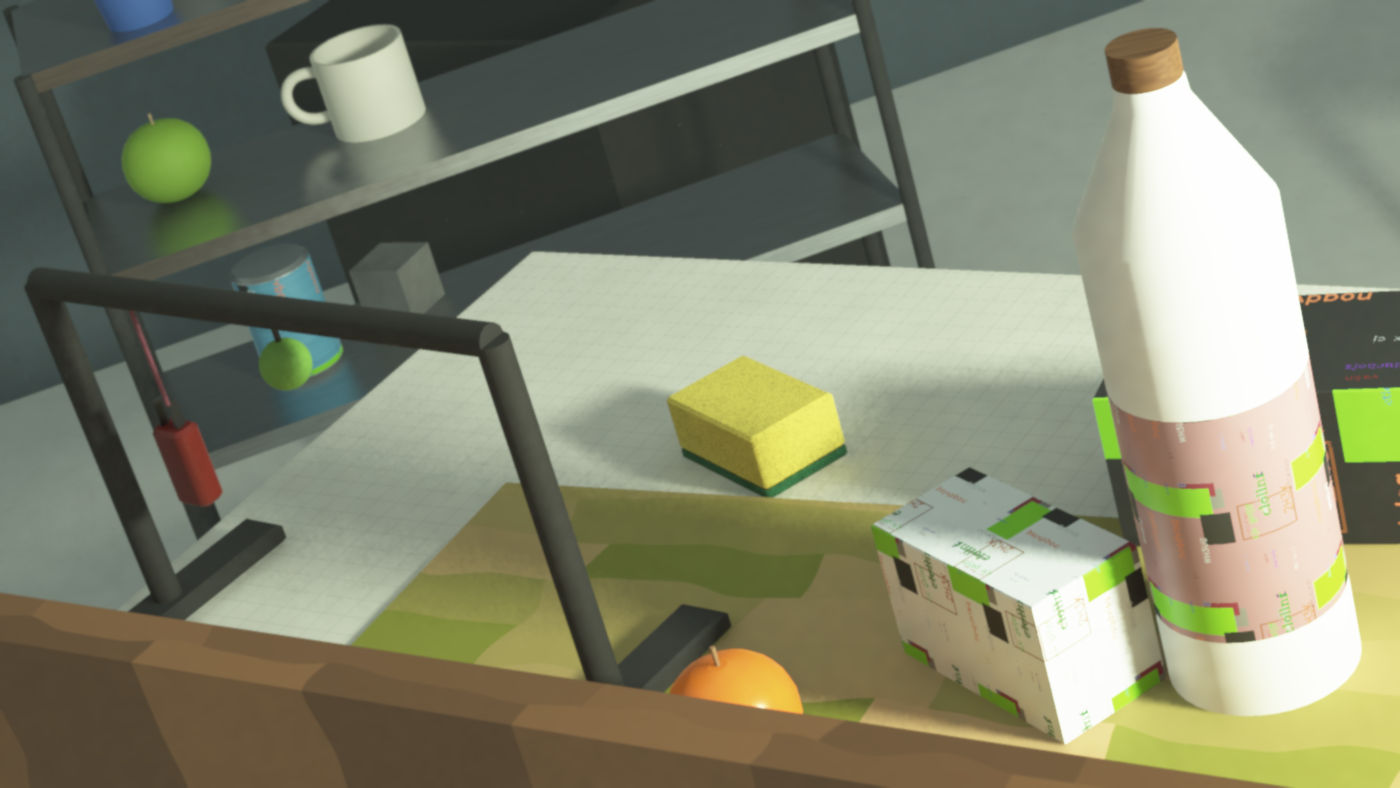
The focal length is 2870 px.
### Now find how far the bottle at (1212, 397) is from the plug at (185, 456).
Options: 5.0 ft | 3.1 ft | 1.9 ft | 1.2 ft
1.9 ft

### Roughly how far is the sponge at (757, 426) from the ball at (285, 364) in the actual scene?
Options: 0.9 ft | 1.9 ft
0.9 ft

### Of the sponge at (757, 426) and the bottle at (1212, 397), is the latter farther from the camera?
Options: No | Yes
No

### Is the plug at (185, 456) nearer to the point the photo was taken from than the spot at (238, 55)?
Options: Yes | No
Yes

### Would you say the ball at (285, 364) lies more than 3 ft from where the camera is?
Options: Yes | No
Yes

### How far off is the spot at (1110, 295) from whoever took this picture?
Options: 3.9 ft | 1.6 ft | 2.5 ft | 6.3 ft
3.9 ft

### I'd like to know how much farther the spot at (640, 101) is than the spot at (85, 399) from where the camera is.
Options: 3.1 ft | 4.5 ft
3.1 ft

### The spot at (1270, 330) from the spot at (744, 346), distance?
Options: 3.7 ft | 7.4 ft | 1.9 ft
1.9 ft

